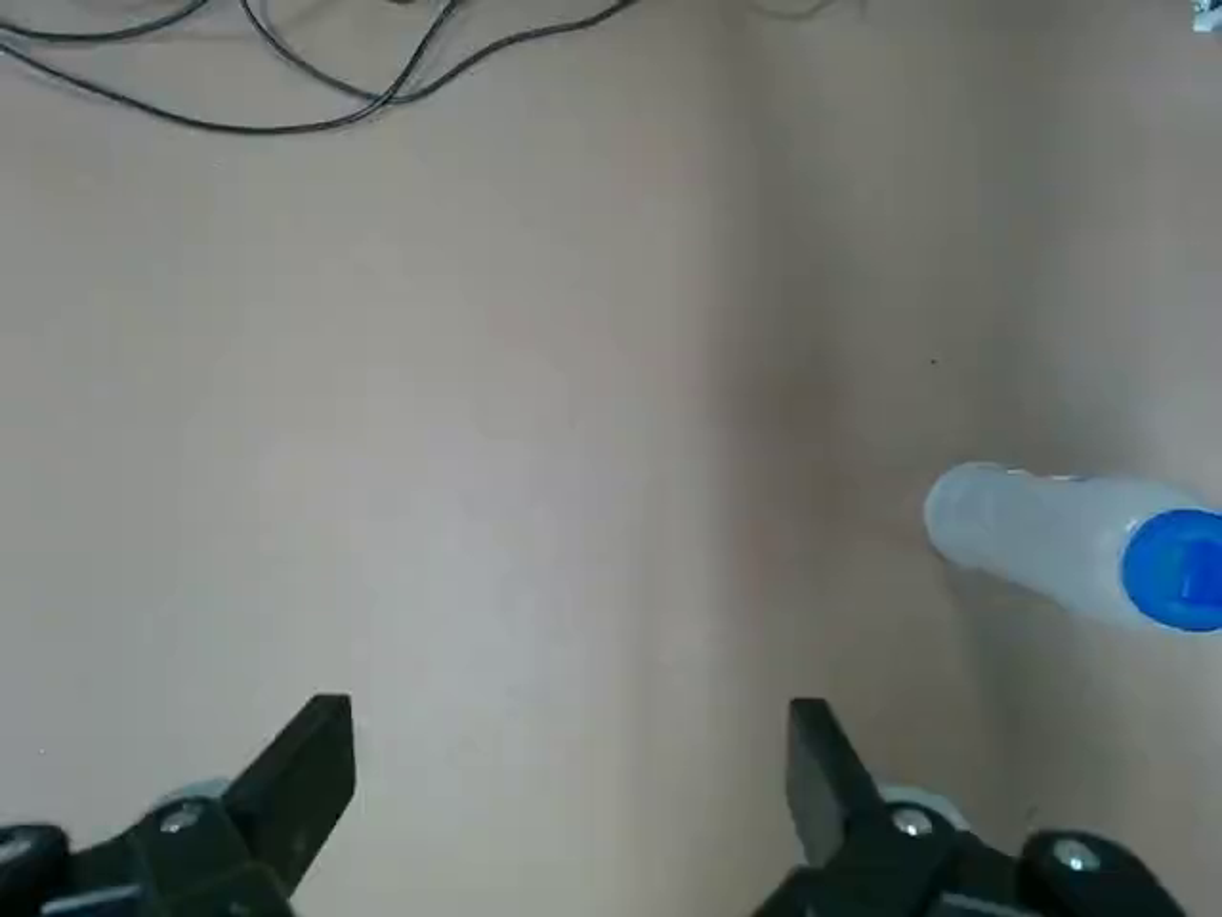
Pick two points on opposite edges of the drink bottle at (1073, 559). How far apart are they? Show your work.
Physical size ≈ 8.1 cm
Edge pixels: (1068, 610), (1082, 477)
Size in the image = √((1082 − 1068)² + (610 − 477)²) = 134 px
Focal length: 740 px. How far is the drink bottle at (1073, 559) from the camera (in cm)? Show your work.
Depth = focal length × physical size / size in the image = 740 × 8.1 / 134 = 44.7 cm
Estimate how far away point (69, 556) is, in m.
0.62
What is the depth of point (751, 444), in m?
0.61
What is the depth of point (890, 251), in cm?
60.3
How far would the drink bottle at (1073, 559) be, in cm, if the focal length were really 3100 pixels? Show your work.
Depth = focal length × physical size / size in the image = 3100 × 8.1 / 134 = 187.4 cm
